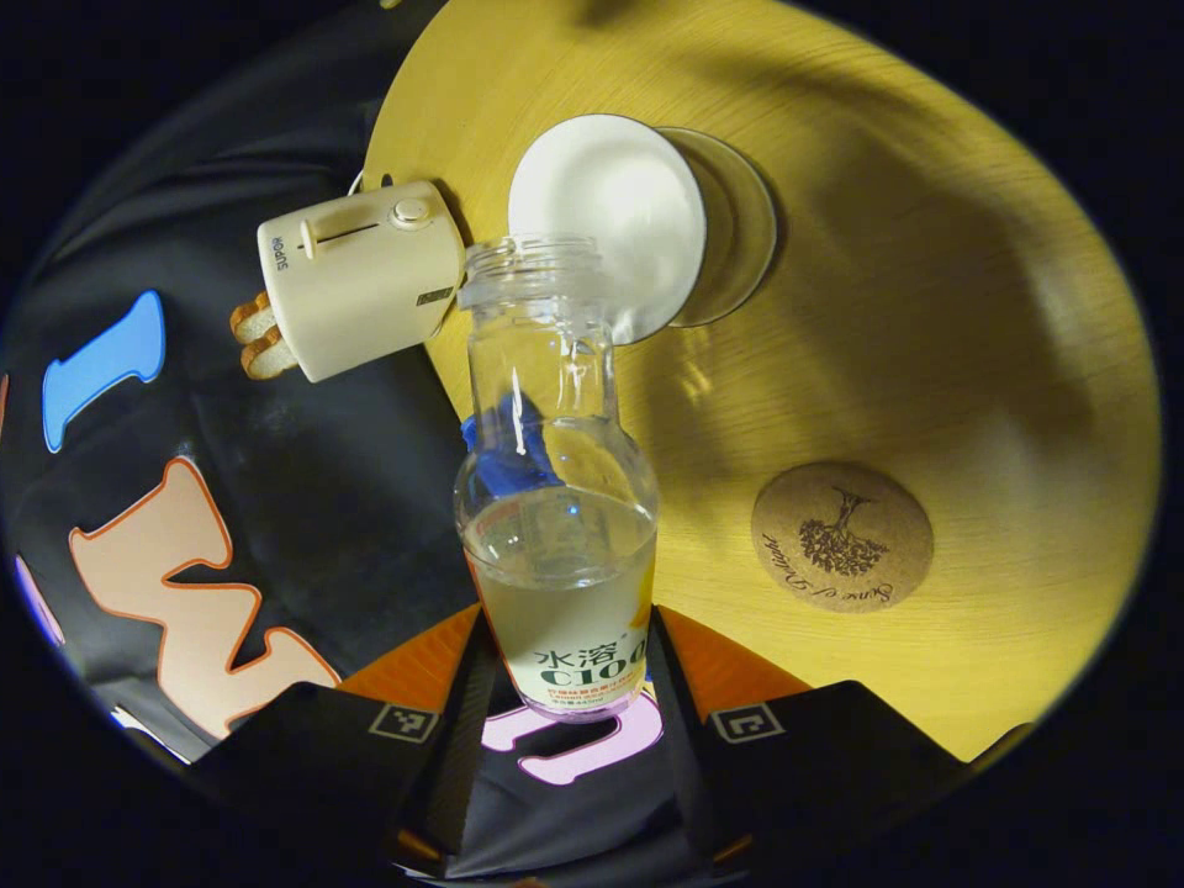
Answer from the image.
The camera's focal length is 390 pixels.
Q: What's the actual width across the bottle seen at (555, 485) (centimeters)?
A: Around 5.3 centimeters.
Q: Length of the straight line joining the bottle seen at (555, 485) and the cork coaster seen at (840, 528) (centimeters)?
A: Around 13.7 centimeters.
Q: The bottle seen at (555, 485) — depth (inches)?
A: Around 3.7 inches.
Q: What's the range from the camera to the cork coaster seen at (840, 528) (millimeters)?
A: Around 145 millimeters.
